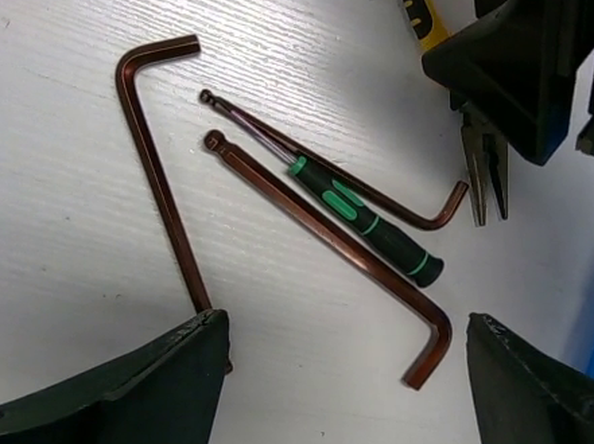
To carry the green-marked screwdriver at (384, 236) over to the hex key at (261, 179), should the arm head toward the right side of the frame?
no
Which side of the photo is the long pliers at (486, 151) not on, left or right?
left
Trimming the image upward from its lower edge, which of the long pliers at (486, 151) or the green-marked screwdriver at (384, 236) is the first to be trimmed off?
the green-marked screwdriver
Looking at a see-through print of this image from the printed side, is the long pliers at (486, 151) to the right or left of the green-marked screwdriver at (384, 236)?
right
